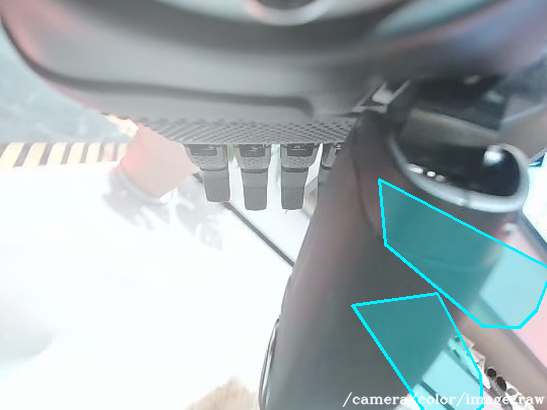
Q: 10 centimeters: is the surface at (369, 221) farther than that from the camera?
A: No
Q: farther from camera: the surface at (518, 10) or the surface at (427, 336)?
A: surface at (427, 336)
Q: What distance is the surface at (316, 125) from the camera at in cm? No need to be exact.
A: 8
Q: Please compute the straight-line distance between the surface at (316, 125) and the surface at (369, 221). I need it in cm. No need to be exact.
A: 3
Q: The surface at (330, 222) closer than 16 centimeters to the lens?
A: Yes
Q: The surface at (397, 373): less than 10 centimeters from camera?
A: Yes
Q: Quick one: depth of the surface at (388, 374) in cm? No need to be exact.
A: 7
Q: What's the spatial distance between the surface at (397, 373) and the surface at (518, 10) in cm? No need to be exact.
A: 7
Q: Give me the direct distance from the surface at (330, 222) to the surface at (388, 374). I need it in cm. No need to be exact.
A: 4
